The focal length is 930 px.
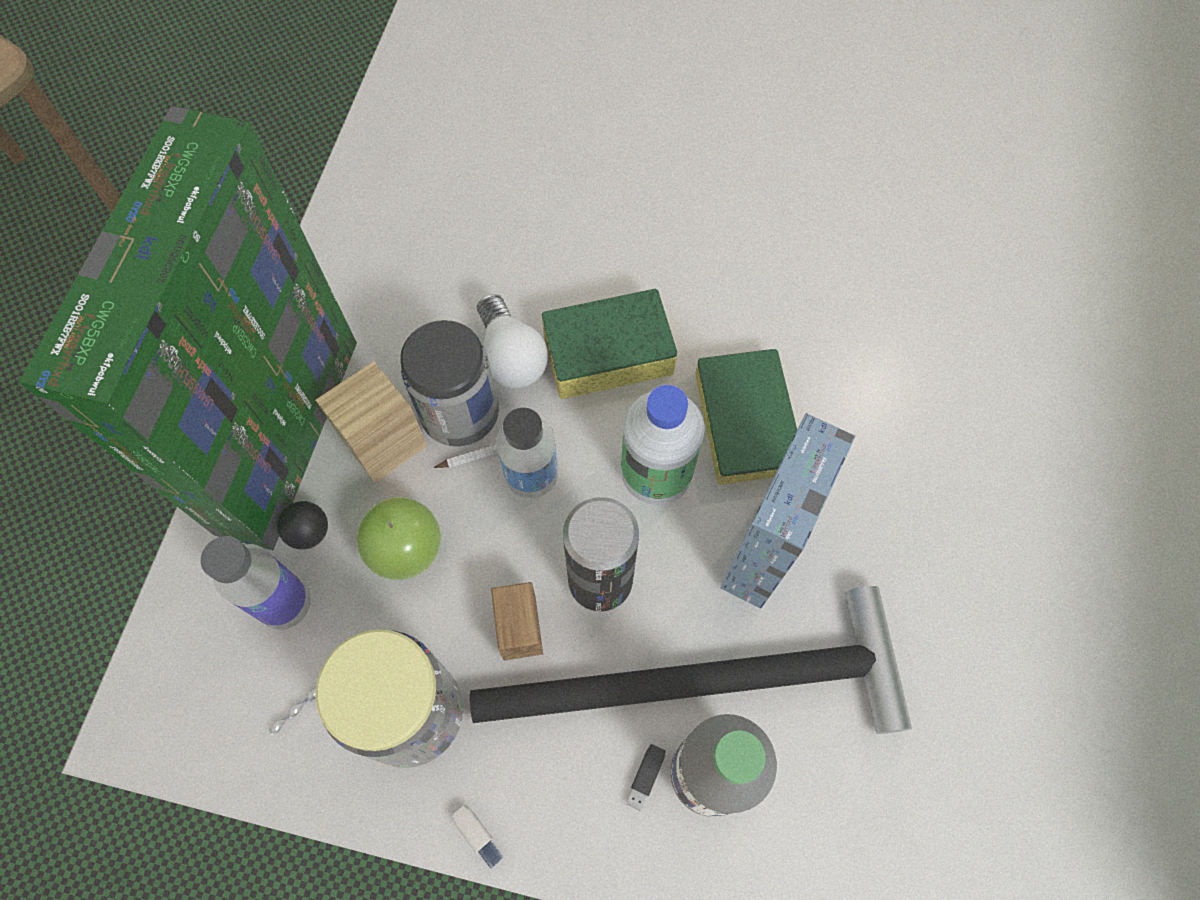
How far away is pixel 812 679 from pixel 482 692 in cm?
25.3

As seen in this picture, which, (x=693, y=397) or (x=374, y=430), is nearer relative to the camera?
(x=374, y=430)

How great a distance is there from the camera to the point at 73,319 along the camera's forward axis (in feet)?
1.74

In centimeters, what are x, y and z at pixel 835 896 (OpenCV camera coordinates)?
(17.1, 32.4, 67.6)

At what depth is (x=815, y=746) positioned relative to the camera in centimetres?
71.6

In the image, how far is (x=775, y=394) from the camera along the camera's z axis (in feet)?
2.63

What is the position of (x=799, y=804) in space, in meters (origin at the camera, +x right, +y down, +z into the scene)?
(0.150, 0.266, 0.700)

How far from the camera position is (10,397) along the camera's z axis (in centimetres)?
160.3

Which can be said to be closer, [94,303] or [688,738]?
[94,303]

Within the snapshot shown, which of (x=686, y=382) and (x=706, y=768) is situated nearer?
(x=706, y=768)

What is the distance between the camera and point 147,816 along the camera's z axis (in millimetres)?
1346

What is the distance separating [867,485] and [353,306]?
0.49 m

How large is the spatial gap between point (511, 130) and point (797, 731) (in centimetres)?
63.5

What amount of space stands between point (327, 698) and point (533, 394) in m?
0.33

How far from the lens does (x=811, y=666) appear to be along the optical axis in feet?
2.34

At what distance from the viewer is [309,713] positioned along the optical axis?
72.4cm

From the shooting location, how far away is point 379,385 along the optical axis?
74.3 cm
